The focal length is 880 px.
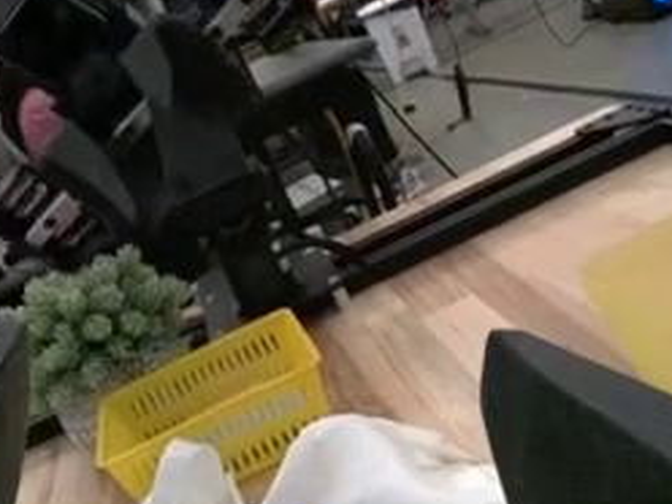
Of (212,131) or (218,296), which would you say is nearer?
(212,131)

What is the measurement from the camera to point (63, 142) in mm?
377

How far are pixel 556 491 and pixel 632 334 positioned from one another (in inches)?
16.07

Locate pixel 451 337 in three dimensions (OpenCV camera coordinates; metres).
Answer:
(0.075, 0.058, 0.631)

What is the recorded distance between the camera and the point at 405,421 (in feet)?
1.817

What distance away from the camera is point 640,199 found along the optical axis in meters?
0.721

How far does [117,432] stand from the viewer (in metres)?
0.579

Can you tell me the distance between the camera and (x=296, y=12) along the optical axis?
40.4 centimetres

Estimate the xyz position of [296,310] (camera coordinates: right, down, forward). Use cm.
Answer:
(-3.6, 4.9, 75.8)

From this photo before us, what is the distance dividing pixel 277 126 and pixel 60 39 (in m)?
0.841

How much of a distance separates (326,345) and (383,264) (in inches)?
4.36

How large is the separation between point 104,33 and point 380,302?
0.404 meters

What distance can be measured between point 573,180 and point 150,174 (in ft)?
1.651

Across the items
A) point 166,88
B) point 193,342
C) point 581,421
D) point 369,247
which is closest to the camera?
point 581,421

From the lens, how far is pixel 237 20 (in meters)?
0.394

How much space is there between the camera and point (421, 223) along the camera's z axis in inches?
32.97

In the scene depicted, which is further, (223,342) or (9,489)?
(223,342)

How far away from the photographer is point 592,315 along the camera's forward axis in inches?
22.99

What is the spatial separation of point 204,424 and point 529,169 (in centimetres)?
44.4

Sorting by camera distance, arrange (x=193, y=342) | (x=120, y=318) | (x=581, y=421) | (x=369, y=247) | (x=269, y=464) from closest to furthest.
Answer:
(x=581, y=421) → (x=269, y=464) → (x=120, y=318) → (x=193, y=342) → (x=369, y=247)

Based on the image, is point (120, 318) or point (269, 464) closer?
point (269, 464)

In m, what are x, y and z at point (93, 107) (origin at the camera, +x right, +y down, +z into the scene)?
(-0.112, -0.067, 0.392)

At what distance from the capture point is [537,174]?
2.689ft
